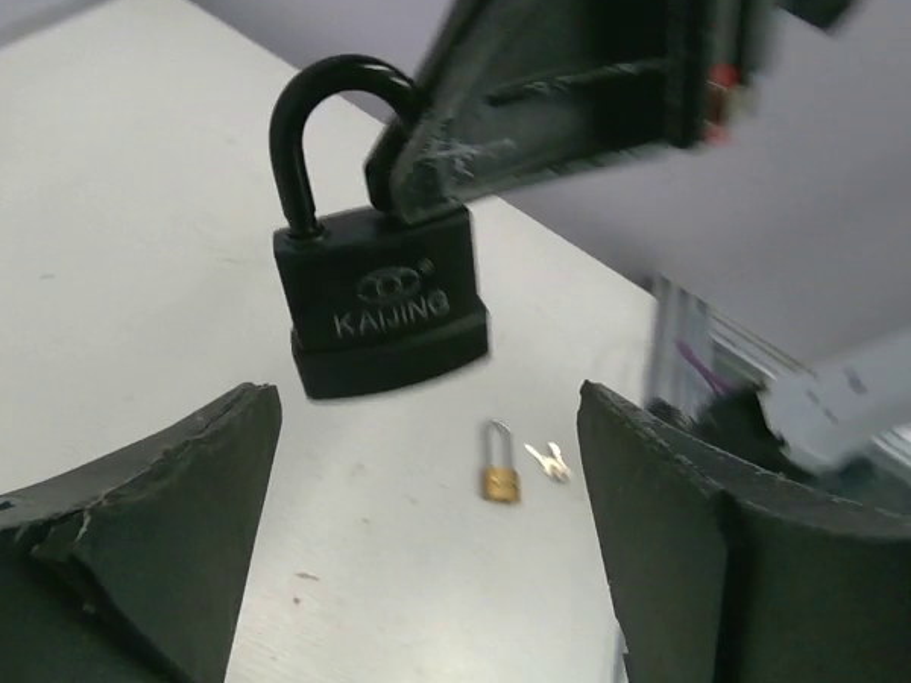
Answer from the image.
**Question:** if the hand moves 30 cm straight ahead, does it still fall short of the brass padlock at pixel (501, 478)
Yes or no?
**Answer:** no

**Question:** How far forward of the tool tip is the black padlock at pixel (386, 307), along the tool axis?
**Answer:** Something like 2.3 cm.

**Question:** Which way should the end effector shift to line up with the black padlock at pixel (386, 307), left or right?
**Answer:** Easy: left.

**Question:** In this wrist-cam shot, is the brass padlock at pixel (501, 478) on the left or the right side of the fingers?
**Answer:** Easy: right.

